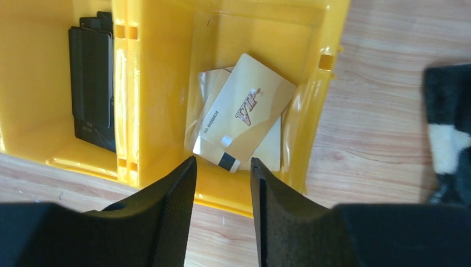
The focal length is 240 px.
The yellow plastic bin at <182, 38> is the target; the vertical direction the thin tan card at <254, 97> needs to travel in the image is up.
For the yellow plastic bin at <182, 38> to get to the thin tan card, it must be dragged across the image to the right.
